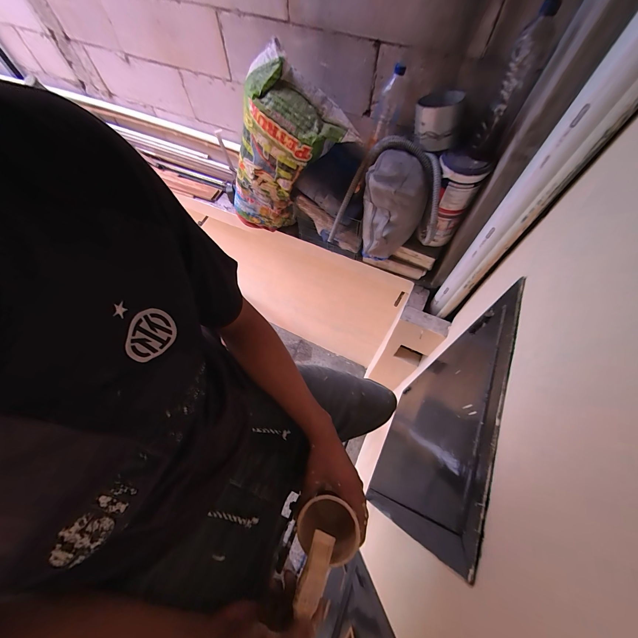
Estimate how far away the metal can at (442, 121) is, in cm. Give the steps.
Edge pixels: (439, 91), (439, 152)
Real span ≈ 18.7 cm
Apparent span = 152 - 91 = 61 px
Focal length ≈ 270 px
Distance = focal length * real span / apparent span = 270 * 18.7 / 61 = 82.8 cm
